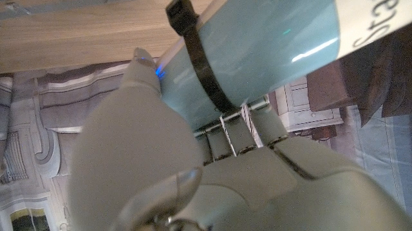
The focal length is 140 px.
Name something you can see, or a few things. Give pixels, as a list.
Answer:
- map [258,44]

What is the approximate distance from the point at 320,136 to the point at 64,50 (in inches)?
32.57

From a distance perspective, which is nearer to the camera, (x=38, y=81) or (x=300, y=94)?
(x=300, y=94)

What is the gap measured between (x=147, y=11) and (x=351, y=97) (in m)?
0.651

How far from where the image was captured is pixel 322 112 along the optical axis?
1.592ft

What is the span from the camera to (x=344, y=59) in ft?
1.569

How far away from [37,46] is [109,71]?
0.567 ft

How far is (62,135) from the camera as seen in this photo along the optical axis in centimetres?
56.8

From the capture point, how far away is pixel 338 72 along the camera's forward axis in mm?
478

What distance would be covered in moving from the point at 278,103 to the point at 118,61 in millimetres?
577

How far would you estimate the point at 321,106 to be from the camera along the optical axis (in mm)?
483

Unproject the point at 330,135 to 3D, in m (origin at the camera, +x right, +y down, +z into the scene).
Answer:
(0.431, 0.049, 0.487)

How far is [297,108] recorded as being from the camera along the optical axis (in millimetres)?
484

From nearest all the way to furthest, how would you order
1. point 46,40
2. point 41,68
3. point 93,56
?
point 46,40
point 93,56
point 41,68

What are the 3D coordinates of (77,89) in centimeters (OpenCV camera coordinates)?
(-49.3, -11.3, 56.0)

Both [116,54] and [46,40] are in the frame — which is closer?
[46,40]

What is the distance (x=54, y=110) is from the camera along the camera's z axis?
55.8cm

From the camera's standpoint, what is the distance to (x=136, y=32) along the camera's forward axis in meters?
0.347
